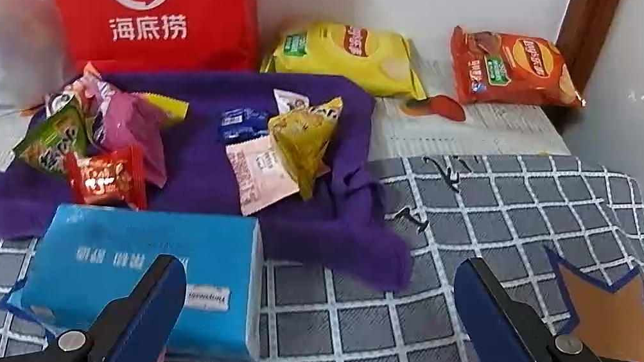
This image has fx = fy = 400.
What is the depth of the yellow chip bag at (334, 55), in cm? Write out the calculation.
Actual span: about 16.0 cm
Endpoints: (277, 46), (412, 68)
Apparent span = sqrt((412 - 277)^2 + (68 - 46)^2) = 137 px
Distance = focal length * actual span / apparent span = 400 * 16.0 / 137 = 46.7 cm
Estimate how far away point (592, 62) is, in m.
0.49
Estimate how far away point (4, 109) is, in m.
0.40
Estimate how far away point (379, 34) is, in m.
0.48
